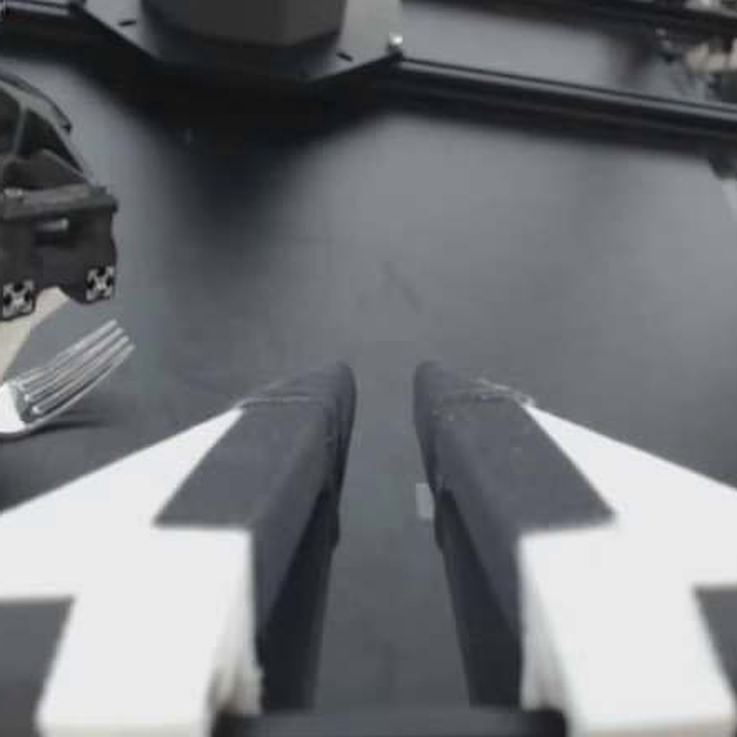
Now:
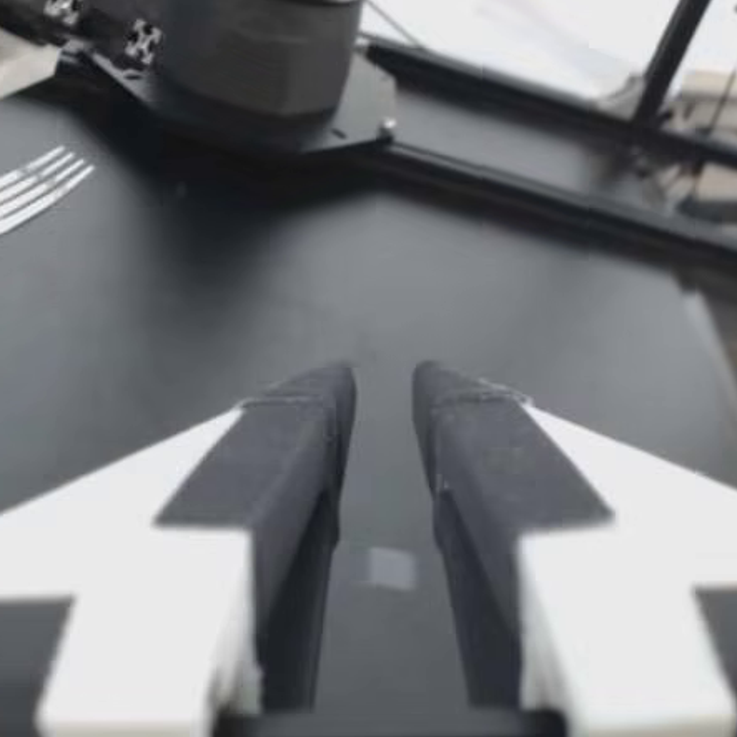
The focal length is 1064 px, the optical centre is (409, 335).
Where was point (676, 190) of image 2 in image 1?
[708, 69]
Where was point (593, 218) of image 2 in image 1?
[620, 113]
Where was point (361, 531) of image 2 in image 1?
[406, 471]
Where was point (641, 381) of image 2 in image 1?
[683, 281]
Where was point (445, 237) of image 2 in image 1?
[466, 151]
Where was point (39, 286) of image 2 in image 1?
hidden
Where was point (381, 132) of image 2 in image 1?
[390, 49]
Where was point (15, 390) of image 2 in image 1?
[42, 366]
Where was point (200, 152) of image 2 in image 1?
[206, 93]
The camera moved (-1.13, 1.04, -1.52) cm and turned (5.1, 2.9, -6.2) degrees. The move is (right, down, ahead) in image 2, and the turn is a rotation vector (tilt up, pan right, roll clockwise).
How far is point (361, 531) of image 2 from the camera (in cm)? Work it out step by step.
Same point in image 1: (406, 471)
Lens distortion: small
Corrected for the turn = (406, 471) rotated by (-5.1, -2.9, 6.2) degrees = (332, 565)
Disparity in y = 565 - 531 = 34 px
Pixels from centre = 565 - 335 = 230 px
Depth = (focal length * move down - pixels from centre * move ahead) / disparity = (1064 * 1.04 - 230 * (-1.52)) / 34 = (1106.56 - (-349.6)) / 34 = 1456.16 / 34 = 42.8 cm
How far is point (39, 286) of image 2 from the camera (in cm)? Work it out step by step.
Same point in image 1: hidden, so can't triangulate
Depth by eye: about 49.3 cm
